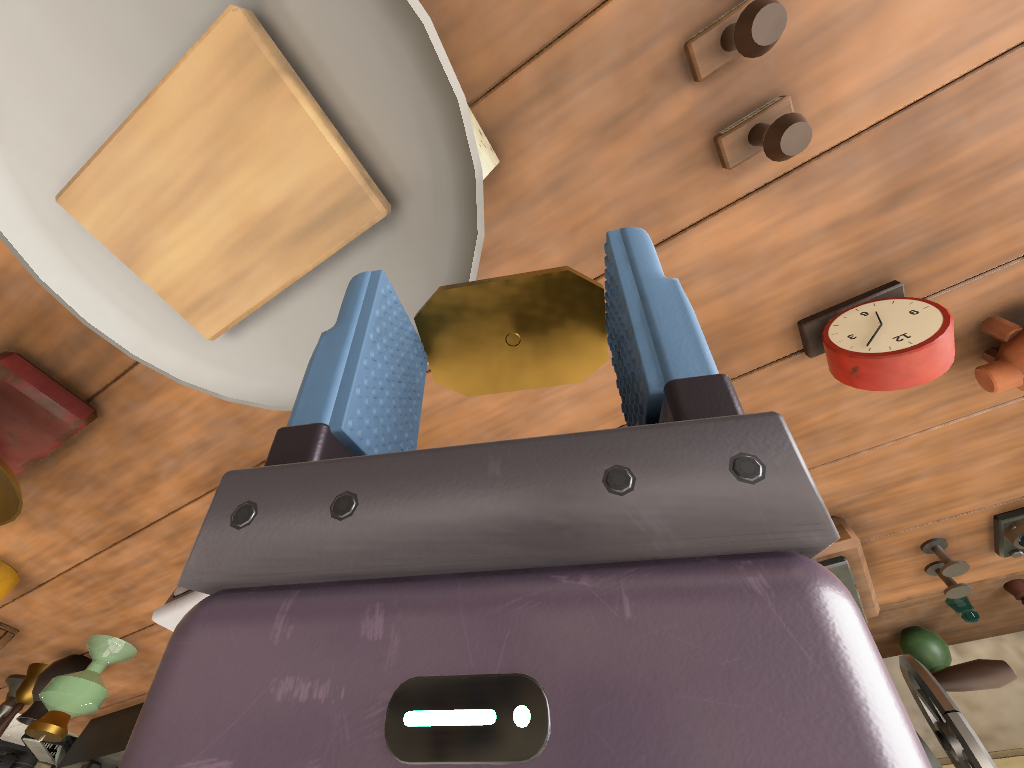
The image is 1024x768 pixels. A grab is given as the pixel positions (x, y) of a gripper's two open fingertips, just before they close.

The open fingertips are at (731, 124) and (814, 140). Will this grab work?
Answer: Yes

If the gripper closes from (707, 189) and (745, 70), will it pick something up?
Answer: No

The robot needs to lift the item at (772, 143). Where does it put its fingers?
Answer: [[757, 173], [787, 94]]

